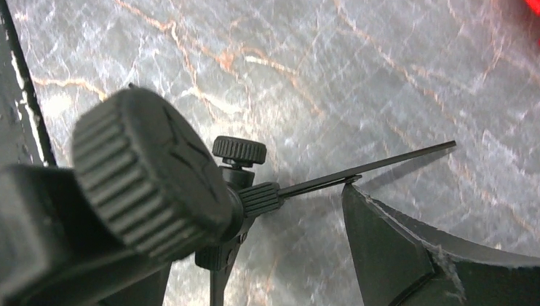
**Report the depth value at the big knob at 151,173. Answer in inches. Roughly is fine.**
2 in or so.

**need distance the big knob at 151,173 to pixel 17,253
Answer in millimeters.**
Just about 22 mm.

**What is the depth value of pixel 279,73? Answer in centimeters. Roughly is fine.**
19 cm, roughly.

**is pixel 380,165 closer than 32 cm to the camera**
Yes.

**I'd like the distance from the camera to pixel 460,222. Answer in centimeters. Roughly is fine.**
Its depth is about 16 cm.

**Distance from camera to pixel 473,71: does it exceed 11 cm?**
Yes.

